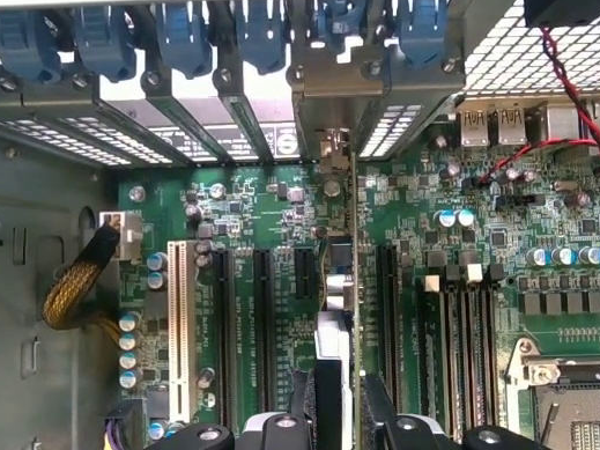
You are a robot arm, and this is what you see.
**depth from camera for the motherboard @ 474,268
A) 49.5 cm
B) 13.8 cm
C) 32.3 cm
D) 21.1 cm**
D

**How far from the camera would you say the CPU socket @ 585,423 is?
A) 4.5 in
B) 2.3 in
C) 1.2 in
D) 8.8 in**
D

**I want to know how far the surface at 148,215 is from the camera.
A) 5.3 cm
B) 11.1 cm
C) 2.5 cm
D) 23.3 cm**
D

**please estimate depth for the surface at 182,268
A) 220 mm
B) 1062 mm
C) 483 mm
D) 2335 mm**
A

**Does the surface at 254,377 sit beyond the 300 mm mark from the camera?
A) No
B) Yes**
A

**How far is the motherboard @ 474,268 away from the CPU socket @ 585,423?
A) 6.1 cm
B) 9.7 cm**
B

